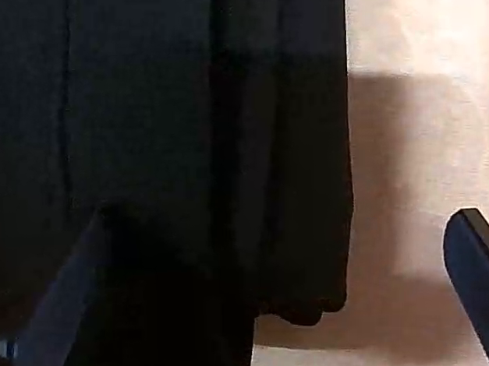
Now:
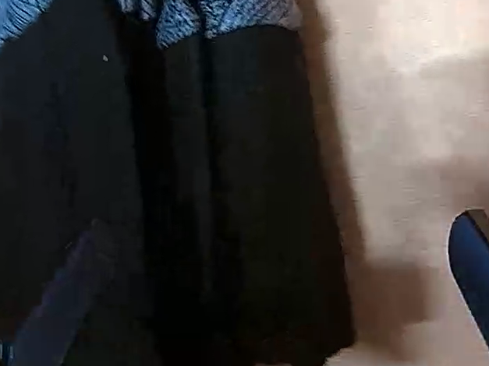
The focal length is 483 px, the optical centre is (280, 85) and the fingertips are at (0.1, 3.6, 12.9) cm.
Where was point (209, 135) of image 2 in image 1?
[276, 47]
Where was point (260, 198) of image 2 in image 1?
[319, 130]
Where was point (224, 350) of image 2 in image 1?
[254, 303]
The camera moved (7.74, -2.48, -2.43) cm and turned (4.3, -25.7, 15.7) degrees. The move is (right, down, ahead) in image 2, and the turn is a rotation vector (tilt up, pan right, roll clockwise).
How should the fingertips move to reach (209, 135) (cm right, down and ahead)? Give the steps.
Match in image 1: (276, 47)
Lens distortion: small
Without the rotation = (276, 47) rotated by (-4.3, 25.7, -15.7) degrees = (498, 52)
Shift in x = 498 - 209 = 289 px
Pixels from centre = 498 - 280 = 218 px
Depth = (focal length * move right - pixels from centre * move ahead) / shift = (483 * 7.74 - 218 * (-2.43)) / 289 = (3738.42 - (-529.74)) / 289 = 4268.16 / 289 = 14.8 cm
Right of the camera = (x - centre x) * depth / focal length = (209 - 280) * 14.8 / 483 = -2.2 cm
Down from the camera = (y - centre y) * depth / focal length = (135 - 85) * 14.8 / 483 = 1.5 cm
From the fingertips = (right, down, depth) - fingertips = (-2.2, 1.5, 14.8) - (0.1, 3.6, 12.9) = (-2.3, -2.1, 1.9) cm
Between the fingers? no
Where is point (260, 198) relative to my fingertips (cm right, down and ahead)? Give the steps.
Match in image 1: (319, 130)
Lens distortion: small
Without the rotation = (319, 130) rotated by (-4.3, 25.7, -15.7) degrees = (580, 130)
Shift in x = 580 - 260 = 320 px
Pixels from centre = 580 - 280 = 300 px
Depth = (focal length * move right - pixels from centre * move ahead) / shift = (483 * 7.74 - 300 * (-2.43)) / 320 = (3738.42 - (-729)) / 320 = 4467.42 / 320 = 14.0 cm
Right of the camera = (x - centre x) * depth / focal length = (260 - 280) * 14.0 / 483 = -0.6 cm
Down from the camera = (y - centre y) * depth / focal length = (198 - 85) * 14.0 / 483 = 3.3 cm
From the fingertips = (right, down, depth) - fingertips = (-0.6, 3.3, 14.0) - (0.1, 3.6, 12.9) = (-0.7, -0.3, 1.1) cm
Between the fingers? maybe
